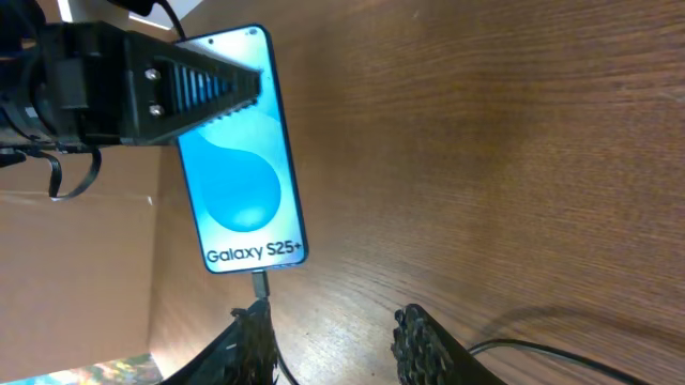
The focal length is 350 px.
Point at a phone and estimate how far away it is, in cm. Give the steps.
Pixel: (237, 159)
Edge pixels: (182, 161), (288, 142)
Size in the image = √((288 − 182)² + (161 − 142)²) = 108 px
True size ≈ 6.6 cm
Distance from the camera = focal length × true size / size in the image = 350 × 6.6 / 108 = 21.4 cm
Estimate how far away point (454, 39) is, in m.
0.255
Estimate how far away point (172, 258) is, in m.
0.739
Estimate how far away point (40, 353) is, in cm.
73.5
